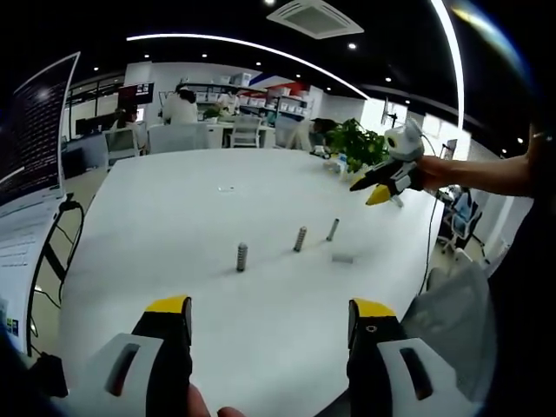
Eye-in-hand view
| the surface at x=229, y=208 distance from viewpoint | 48.6cm. |
| z offset the surface at x=276, y=122 from the surface at x=275, y=220 | 167.0cm. |
| closer one (the surface at x=282, y=334, the surface at x=362, y=87) | The surface at x=282, y=334. |
| the surface at x=378, y=327 depth (from camera) | 6.9cm. |
| the surface at x=229, y=318 depth (from camera) | 22.9cm. |
